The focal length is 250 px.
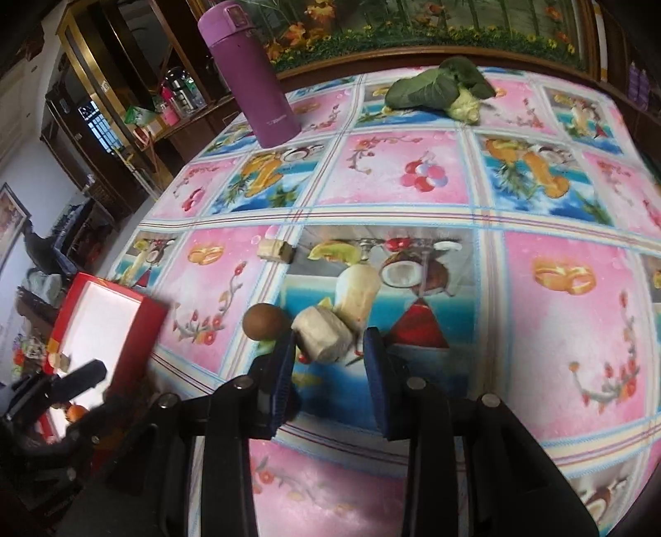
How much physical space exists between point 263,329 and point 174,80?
191.0 cm

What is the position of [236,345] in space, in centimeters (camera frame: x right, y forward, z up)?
(-6.0, 15.6, -4.8)

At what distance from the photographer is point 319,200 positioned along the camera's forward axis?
210 millimetres

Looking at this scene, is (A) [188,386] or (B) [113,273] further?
(B) [113,273]

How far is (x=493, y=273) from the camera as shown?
0.414ft

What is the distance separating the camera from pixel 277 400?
2.91 inches

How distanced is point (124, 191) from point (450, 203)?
402.2cm

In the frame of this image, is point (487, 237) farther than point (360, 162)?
No

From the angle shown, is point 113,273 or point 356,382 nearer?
point 356,382

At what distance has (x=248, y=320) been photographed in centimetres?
14.0

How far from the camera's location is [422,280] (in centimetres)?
14.0

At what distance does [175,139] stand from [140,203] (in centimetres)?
245.7

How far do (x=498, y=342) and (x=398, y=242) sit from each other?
8.8 cm

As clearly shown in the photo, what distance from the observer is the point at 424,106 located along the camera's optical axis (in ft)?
0.898

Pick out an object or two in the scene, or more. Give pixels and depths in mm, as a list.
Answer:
- round brown fruit [264,321]: 138 mm

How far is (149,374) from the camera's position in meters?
0.163

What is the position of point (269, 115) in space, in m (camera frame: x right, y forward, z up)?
(-0.076, 0.281, 0.205)

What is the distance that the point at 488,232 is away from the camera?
0.464ft
